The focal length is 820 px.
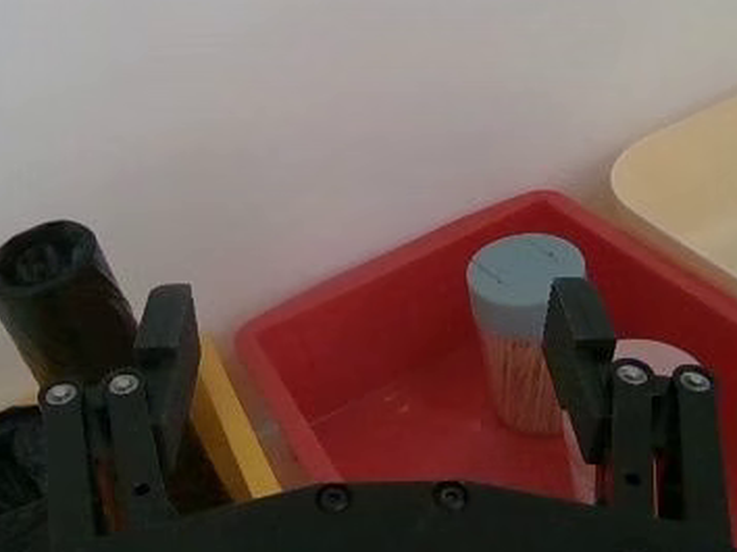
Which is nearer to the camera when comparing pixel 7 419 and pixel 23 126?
pixel 7 419

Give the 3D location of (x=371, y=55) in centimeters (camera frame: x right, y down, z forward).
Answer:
(0.1, -9.9, 36.4)

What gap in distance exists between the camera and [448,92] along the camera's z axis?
1.275 ft

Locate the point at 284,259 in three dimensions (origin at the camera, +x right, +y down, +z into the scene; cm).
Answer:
(-4.1, -0.8, 39.9)

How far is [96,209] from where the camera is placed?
353mm

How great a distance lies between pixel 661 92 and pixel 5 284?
1.125 feet

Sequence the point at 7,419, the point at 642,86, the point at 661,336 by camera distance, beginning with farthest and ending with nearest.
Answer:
the point at 642,86 > the point at 661,336 > the point at 7,419

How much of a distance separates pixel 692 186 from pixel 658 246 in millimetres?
96

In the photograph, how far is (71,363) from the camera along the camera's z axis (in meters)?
0.29

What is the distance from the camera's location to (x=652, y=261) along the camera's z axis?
0.37m

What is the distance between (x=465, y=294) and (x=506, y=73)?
0.375 feet

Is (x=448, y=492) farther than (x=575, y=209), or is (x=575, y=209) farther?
(x=575, y=209)

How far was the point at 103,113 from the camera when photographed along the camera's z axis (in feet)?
1.10

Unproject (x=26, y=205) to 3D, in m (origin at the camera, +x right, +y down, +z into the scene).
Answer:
(-0.145, -0.030, 0.341)

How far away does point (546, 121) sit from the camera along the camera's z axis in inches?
16.50

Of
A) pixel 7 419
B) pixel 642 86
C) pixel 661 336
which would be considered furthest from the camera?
pixel 642 86

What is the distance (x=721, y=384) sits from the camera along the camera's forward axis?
1.143 ft

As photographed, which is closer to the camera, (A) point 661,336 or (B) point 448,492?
(B) point 448,492

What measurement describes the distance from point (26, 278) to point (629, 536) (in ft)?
0.77

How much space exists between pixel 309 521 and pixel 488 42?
31.4 centimetres

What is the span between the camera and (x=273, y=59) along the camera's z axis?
0.35m

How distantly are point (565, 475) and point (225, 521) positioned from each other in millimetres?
283

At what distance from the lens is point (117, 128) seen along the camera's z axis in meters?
0.34
